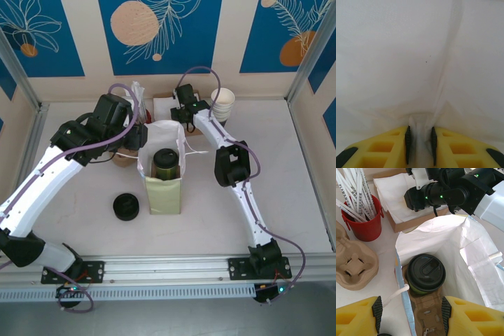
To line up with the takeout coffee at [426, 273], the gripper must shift right.
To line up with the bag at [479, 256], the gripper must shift right.
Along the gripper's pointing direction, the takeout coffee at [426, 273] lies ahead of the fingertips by 0.187m.
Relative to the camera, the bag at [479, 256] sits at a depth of 0.210m.
